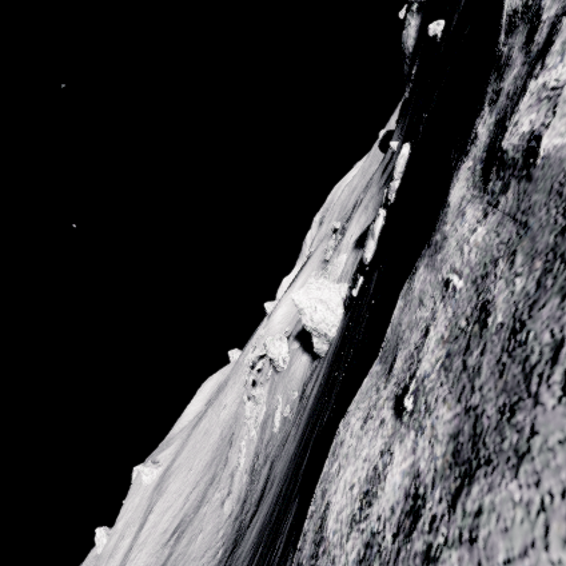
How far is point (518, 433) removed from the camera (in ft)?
4.50

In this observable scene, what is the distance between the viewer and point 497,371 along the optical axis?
162cm

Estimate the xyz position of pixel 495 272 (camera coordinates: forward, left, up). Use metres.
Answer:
(1.96, -1.00, 0.05)

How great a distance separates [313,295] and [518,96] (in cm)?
1801

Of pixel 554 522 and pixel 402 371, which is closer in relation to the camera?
pixel 554 522

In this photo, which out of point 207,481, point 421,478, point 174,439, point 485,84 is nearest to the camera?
point 421,478

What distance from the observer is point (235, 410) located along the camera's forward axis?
47834 mm

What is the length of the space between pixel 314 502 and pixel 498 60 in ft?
11.3

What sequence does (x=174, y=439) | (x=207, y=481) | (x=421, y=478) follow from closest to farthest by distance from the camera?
1. (x=421, y=478)
2. (x=207, y=481)
3. (x=174, y=439)

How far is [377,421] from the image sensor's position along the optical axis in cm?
255

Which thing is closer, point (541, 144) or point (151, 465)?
point (541, 144)

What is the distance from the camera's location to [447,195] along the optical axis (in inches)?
119

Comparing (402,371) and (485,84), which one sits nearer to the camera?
(402,371)

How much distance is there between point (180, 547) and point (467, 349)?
39640mm

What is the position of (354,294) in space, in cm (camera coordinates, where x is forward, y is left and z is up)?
(1569, -269, -39)

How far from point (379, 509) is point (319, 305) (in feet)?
58.0

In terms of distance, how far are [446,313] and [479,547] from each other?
46.5 inches

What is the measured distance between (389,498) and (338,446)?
0.95m

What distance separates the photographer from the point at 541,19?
8.10ft

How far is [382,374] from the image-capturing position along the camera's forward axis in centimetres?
285

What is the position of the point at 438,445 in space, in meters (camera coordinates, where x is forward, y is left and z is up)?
(1.83, -0.67, -0.69)

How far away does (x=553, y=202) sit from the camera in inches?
66.9

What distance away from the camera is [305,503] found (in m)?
7.70
